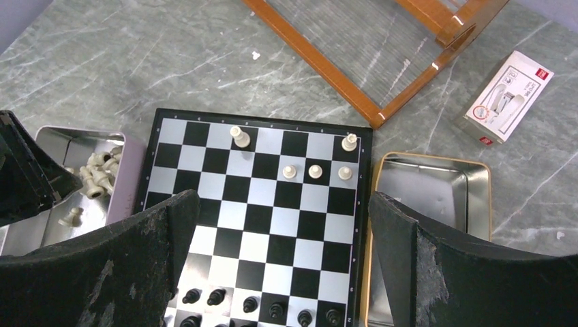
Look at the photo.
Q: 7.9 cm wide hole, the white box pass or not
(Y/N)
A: Y
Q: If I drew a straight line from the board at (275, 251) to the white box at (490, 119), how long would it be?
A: 29.1 cm
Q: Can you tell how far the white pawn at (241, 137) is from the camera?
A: 34.5 cm
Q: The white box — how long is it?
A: 11.4 cm
